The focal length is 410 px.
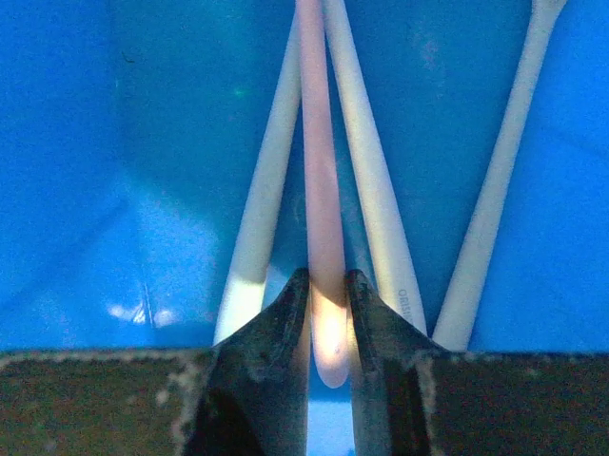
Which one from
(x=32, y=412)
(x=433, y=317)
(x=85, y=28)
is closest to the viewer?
(x=32, y=412)

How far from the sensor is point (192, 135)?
0.426ft

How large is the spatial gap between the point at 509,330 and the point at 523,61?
0.08 meters

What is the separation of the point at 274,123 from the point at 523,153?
0.07 metres

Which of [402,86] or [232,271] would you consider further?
[232,271]

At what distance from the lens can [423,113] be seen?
12.0 centimetres

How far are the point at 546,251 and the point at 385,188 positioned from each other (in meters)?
0.05

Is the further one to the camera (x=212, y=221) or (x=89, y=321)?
(x=212, y=221)

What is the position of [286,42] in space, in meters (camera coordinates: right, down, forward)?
(-0.005, -0.053, 0.116)

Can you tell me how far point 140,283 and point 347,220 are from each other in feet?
0.26

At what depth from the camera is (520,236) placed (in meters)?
0.12

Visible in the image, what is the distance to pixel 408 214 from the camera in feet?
0.44

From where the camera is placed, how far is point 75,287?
114 mm

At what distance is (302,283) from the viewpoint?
0.12m

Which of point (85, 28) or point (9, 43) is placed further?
point (85, 28)

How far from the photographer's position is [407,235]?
13.8 centimetres

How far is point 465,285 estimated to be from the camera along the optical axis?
0.459 ft

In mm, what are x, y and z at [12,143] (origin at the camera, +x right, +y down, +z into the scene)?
(-60, -17, 88)

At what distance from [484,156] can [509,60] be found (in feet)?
0.09

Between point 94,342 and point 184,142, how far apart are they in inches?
2.61

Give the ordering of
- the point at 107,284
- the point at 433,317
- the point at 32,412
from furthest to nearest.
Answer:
1. the point at 433,317
2. the point at 107,284
3. the point at 32,412

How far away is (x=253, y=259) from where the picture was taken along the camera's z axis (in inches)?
5.52

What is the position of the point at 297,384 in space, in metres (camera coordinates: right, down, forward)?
(-0.001, 0.031, 0.082)
